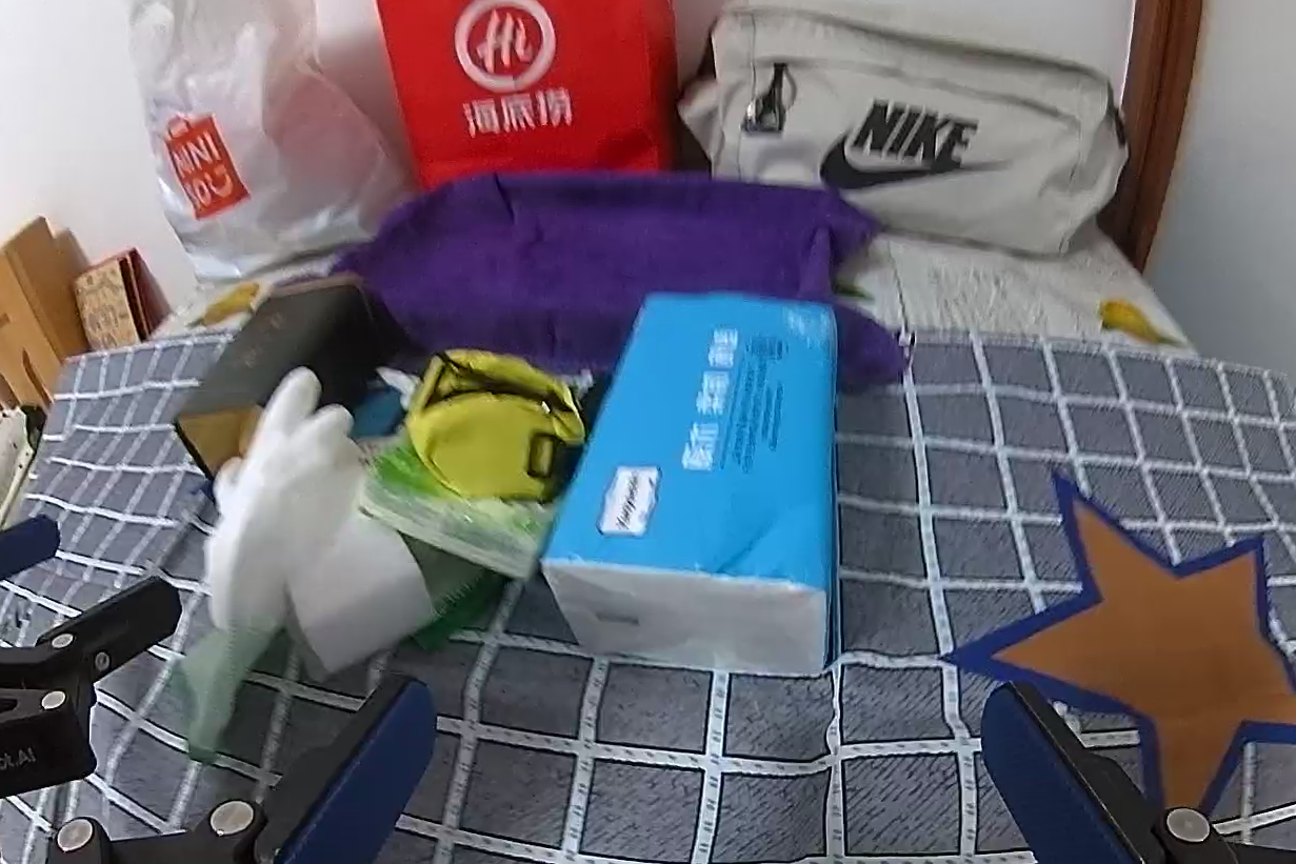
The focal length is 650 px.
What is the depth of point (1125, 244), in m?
0.58
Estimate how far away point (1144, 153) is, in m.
0.50
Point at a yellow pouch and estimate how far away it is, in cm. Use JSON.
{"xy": [497, 428], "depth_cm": 23.6}
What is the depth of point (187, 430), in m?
0.26
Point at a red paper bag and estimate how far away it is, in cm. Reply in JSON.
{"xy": [526, 24], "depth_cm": 38.9}
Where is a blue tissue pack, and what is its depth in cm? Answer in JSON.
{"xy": [691, 546], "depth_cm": 19.3}
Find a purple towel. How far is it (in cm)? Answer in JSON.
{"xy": [538, 266], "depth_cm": 42.5}
